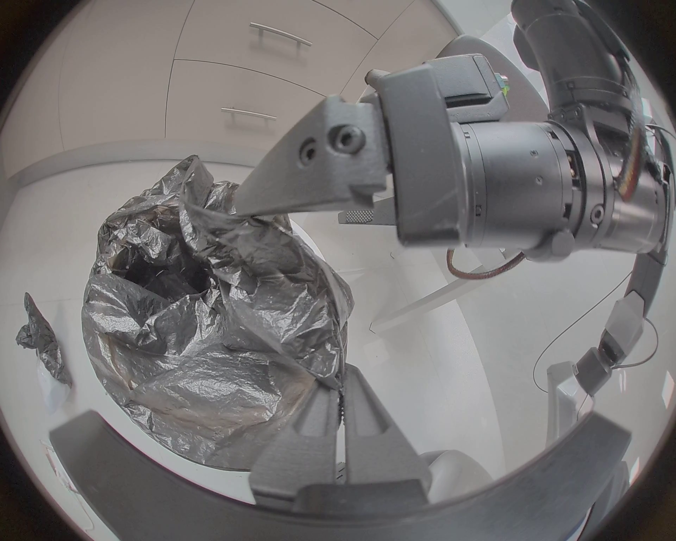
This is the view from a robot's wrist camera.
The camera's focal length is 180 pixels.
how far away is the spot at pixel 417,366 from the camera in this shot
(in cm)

55.7 cm from the camera.

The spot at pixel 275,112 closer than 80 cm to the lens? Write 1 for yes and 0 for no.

1

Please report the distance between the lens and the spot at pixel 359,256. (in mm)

The camera is 662 mm from the spot at pixel 359,256.

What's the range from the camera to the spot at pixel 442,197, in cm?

Roughly 3.7 cm from the viewpoint.

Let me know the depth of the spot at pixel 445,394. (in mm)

That's 558 mm.

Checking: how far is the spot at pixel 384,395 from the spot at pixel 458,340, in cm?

55.2 cm or so.

